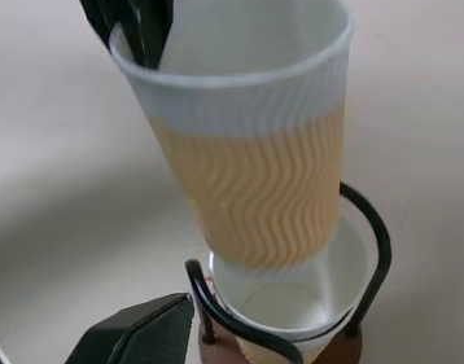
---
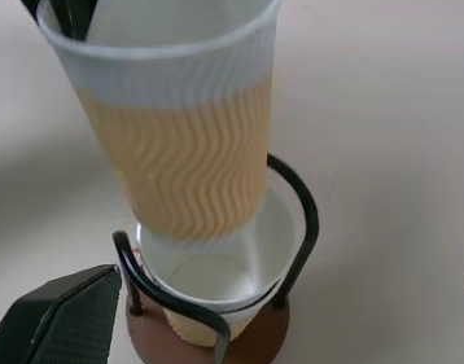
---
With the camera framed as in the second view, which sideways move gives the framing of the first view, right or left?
Left
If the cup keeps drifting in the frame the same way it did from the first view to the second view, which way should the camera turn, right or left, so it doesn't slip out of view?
Left
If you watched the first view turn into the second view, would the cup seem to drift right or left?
Left
